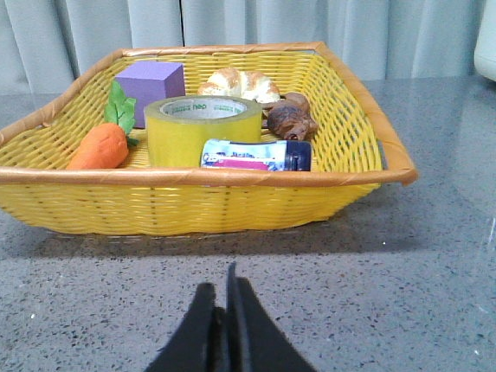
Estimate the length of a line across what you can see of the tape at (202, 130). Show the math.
Real size ~ 10.1 cm
Opposite edges: (147, 133), (260, 126)
Size in the image = sqrt((260 - 147)**2 + (133 - 126)**2) = 113 px
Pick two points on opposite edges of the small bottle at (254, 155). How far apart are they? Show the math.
Real size ~ 7.7 cm
Opposite edges: (202, 155), (311, 156)
Size in the image = sqrt((311 - 202)**2 + (156 - 155)**2) = 109 px
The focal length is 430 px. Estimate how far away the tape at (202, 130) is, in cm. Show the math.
Depth = focal length * real size / size in the image = 430 * 10.1 / 113 = 38.4 cm
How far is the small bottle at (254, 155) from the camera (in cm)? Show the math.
Depth = focal length * real size / size in the image = 430 * 7.7 / 109 = 30.4 cm
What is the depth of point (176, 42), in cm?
71.6
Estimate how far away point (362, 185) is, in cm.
24.8
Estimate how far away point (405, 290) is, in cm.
24.2
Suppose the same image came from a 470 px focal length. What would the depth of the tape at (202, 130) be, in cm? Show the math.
Depth = focal length * real size / size in the image = 470 * 10.1 / 113 = 42.0 cm
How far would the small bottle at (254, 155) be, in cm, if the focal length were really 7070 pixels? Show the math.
Depth = focal length * real size / size in the image = 7070 * 7.7 / 109 = 499.4 cm
